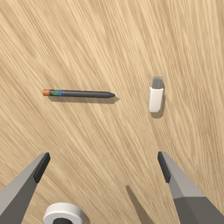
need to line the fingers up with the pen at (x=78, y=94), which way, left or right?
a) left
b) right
a
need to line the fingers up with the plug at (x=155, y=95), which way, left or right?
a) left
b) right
b
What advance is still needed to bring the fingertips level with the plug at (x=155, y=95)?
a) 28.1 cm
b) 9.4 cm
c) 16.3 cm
b
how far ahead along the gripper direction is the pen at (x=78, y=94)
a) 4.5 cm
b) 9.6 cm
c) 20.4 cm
b
